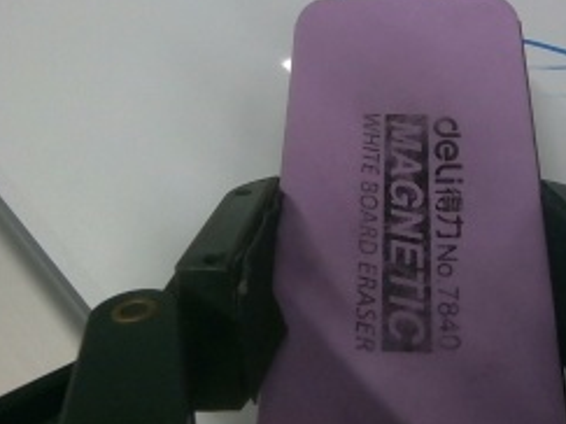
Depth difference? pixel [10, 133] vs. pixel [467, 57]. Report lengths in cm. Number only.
5.9
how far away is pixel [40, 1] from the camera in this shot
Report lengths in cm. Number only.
16.5
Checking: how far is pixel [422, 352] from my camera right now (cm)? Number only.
7.6
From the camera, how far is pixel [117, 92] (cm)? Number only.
14.9
